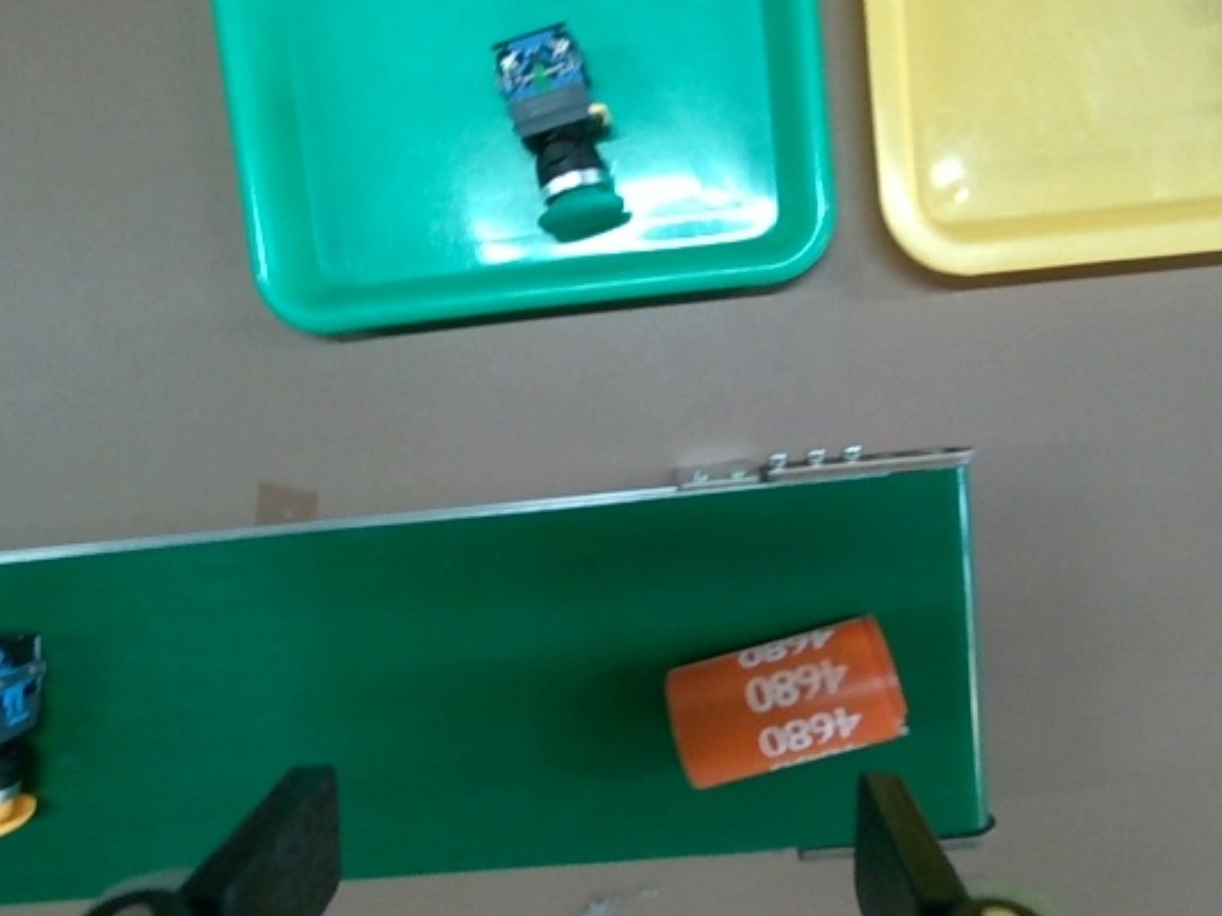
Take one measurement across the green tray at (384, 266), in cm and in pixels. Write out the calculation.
True span ~ 25.4 cm
Edges: (230, 132), (824, 83)
Apparent span = sqrt((824 - 230)**2 + (132 - 83)**2) = 596 px
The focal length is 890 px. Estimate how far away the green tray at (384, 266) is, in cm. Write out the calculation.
Depth = focal length * true span / apparent span = 890 * 25.4 / 596 = 37.9 cm
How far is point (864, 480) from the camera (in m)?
0.34
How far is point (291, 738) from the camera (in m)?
0.36
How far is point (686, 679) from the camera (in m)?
0.33
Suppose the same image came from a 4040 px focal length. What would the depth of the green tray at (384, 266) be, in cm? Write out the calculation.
Depth = focal length * true span / apparent span = 4040 * 25.4 / 596 = 172.2 cm
